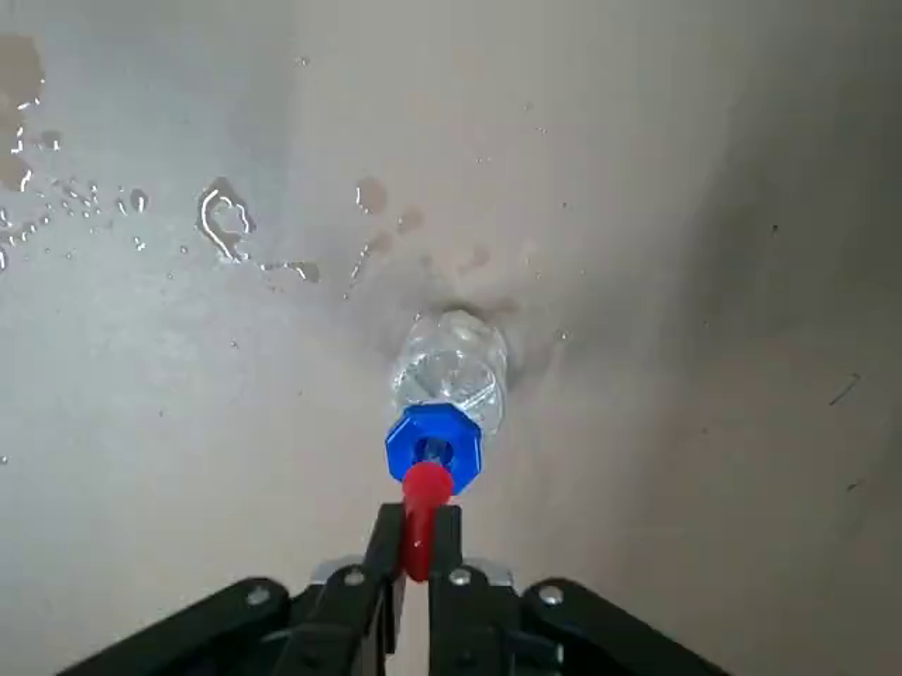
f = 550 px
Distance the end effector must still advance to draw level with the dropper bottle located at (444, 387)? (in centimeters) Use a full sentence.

Counting only the direction the gripper points, the dropper bottle located at (444, 387) is ahead of the jaw tips by 8.5 centimeters.

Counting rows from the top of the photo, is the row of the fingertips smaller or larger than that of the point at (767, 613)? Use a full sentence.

The row number is smaller for the fingertips.

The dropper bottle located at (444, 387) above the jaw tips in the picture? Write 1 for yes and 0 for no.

1.

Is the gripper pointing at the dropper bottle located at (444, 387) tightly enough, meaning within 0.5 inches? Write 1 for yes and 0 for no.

0

